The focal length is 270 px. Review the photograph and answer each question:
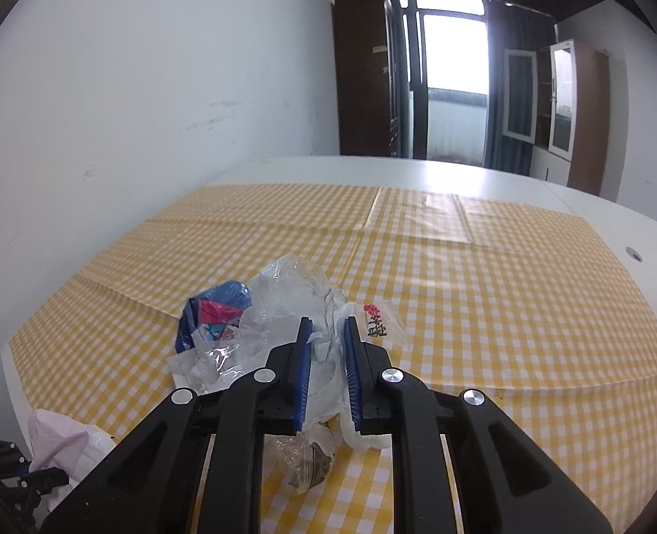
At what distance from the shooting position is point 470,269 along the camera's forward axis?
34.7 centimetres

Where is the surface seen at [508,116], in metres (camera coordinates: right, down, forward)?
(1.959, -1.617, 2.070)

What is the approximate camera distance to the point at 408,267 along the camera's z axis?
36.4cm

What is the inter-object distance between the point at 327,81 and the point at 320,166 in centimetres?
136.0

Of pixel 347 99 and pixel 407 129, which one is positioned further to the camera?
pixel 407 129

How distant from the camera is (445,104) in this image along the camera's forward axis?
8.554ft

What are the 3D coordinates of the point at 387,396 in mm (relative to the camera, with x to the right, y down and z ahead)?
(18, 40, 74)

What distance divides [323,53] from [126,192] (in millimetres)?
1745

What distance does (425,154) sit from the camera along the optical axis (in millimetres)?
2895

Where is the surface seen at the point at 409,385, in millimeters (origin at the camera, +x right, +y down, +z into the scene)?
(25, 36, 73)

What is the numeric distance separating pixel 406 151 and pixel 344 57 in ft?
4.762

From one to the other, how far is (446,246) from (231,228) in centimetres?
39.5

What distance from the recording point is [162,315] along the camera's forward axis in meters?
0.304

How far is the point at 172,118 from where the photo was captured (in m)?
0.651

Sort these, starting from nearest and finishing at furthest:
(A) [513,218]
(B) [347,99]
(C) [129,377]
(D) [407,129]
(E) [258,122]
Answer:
(C) [129,377] → (A) [513,218] → (E) [258,122] → (B) [347,99] → (D) [407,129]

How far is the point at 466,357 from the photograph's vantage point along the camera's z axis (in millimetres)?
232

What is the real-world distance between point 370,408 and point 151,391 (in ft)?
0.836

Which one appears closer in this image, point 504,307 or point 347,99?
point 504,307

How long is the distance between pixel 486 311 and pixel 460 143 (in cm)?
331.7

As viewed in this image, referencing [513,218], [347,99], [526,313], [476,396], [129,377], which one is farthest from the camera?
[347,99]

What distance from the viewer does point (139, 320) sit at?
0.295 meters

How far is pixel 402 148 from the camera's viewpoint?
110.60 inches

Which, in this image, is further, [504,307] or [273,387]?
[504,307]
